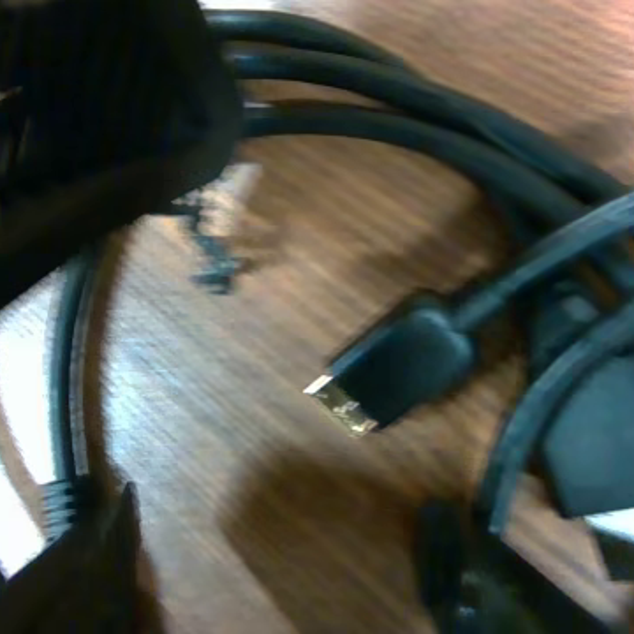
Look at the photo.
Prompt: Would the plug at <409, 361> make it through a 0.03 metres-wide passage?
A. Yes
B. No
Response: A

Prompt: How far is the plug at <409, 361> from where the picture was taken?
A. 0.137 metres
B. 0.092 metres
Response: B

